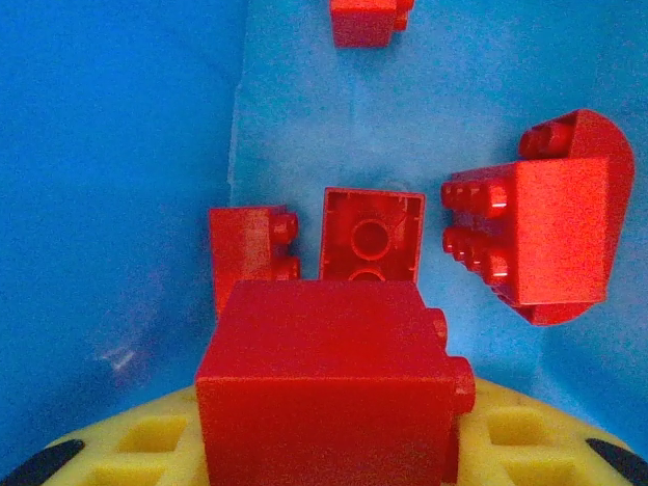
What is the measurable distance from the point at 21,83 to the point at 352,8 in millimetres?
86

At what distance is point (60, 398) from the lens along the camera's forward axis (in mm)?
79

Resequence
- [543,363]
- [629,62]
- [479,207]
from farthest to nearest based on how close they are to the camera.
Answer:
[543,363]
[629,62]
[479,207]

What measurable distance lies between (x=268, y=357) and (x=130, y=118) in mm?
66

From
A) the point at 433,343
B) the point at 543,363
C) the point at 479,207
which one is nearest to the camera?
the point at 433,343

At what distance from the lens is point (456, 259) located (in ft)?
0.409

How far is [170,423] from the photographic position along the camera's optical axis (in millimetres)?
72

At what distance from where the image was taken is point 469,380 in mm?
67

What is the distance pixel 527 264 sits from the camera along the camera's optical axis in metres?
0.088

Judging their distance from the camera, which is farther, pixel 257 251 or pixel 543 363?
pixel 543 363

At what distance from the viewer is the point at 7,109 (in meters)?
0.064

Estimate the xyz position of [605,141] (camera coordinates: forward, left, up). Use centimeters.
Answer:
(11.3, -8.0, 2.9)

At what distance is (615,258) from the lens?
117 mm

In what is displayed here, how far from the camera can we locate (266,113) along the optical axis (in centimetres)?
15.0

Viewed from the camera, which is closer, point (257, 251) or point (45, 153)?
point (45, 153)

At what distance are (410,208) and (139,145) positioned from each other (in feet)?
0.279

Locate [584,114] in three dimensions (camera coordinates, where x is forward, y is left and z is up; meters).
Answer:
(0.113, -0.074, 0.036)

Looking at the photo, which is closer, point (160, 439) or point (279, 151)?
point (160, 439)

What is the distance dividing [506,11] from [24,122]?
147 mm

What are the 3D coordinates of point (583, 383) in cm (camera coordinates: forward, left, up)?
(12.6, -8.2, -4.4)

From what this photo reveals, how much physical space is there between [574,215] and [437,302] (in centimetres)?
7.5

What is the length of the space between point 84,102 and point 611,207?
0.438 feet

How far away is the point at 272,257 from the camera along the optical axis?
128mm
